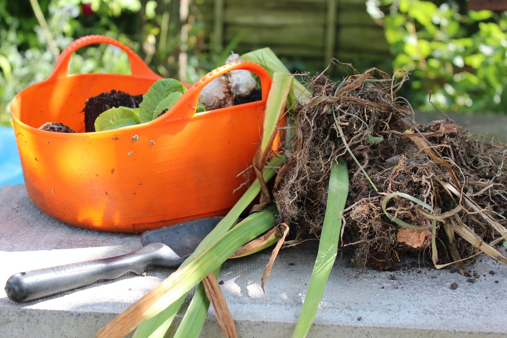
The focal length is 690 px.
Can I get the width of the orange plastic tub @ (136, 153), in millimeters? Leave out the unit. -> 325
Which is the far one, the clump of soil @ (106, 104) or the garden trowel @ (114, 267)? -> clump of soil
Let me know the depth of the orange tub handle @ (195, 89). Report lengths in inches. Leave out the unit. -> 35.3
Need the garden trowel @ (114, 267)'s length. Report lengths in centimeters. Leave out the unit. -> 28.0
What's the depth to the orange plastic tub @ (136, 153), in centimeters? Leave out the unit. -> 91.8
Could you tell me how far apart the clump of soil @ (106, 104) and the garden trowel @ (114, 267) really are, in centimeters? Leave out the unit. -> 31.9
